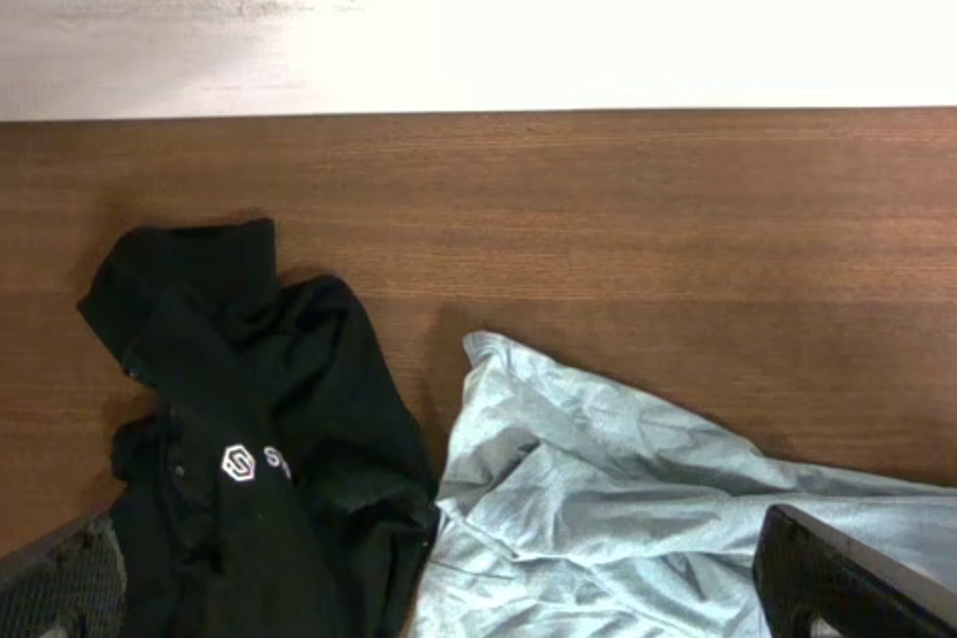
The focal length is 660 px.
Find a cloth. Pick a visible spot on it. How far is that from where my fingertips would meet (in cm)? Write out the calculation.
Where the fingertips would meet: at (437, 543), depth: about 9.5 cm
Cloth: at (273, 513), depth: about 38.1 cm
Forward = object depth - fingertip depth = 38.1 - 9.5 = 28.6 cm
Right of the fingertips: about -9.8 cm
Down from the fingertips: about 8.4 cm
Straight-line distance = sqrt(forward^2 + right^2 + down^2) = sqrt(28.6^2 + (-9.8)^2 + 8.4^2) = 31.4 cm
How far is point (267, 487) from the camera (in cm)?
38.1
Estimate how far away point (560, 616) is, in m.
0.395
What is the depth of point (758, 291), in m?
0.450
